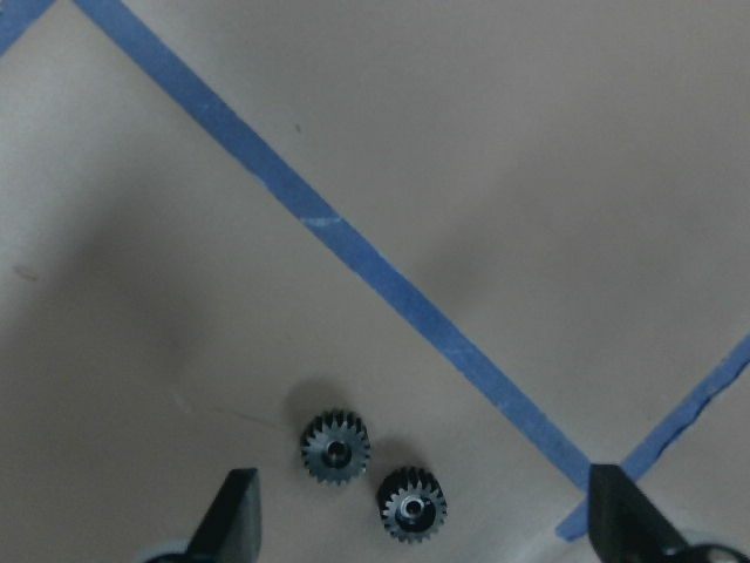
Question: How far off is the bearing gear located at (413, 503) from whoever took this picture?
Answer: The camera is 18 cm from the bearing gear located at (413, 503).

